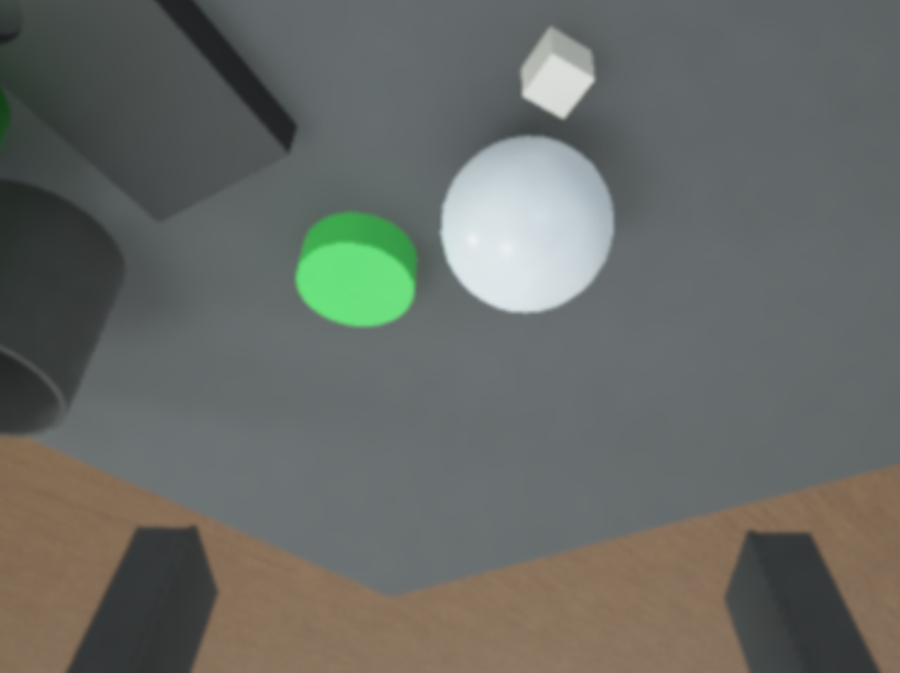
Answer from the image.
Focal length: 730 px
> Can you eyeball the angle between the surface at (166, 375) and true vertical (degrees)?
90
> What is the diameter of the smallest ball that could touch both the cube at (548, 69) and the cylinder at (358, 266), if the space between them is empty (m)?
0.101
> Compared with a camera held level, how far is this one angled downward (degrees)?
40
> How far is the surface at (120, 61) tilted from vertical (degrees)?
90
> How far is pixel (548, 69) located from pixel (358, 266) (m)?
0.131
